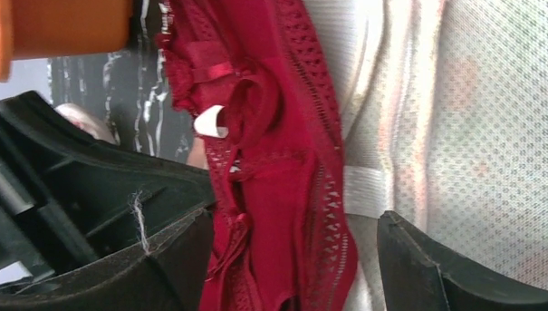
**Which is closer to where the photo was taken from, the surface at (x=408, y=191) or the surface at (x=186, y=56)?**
the surface at (x=408, y=191)

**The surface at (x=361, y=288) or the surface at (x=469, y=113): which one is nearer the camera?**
the surface at (x=469, y=113)

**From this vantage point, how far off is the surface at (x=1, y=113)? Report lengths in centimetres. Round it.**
20 centimeters

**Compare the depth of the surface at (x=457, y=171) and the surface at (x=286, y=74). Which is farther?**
the surface at (x=286, y=74)

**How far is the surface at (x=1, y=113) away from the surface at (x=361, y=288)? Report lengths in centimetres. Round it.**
18 centimeters

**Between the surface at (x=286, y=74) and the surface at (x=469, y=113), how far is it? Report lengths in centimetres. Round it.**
8 centimeters

